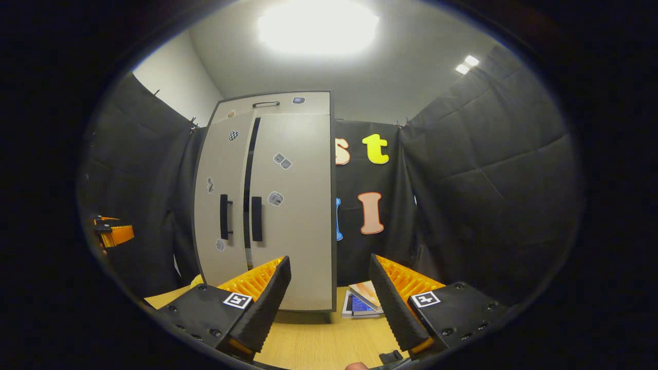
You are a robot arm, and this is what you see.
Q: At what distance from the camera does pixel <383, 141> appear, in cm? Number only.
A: 120.6
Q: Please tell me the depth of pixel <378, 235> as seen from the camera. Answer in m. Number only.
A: 1.059
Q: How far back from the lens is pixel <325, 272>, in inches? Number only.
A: 18.3
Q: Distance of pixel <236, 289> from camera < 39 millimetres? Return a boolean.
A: False
